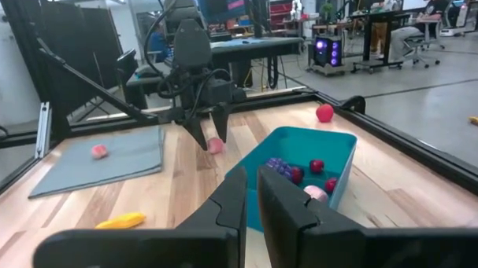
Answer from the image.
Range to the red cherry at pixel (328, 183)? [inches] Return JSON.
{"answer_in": 14.2}
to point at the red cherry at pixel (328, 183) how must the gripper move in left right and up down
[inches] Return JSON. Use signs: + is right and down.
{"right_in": 5.2, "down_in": 5.5}
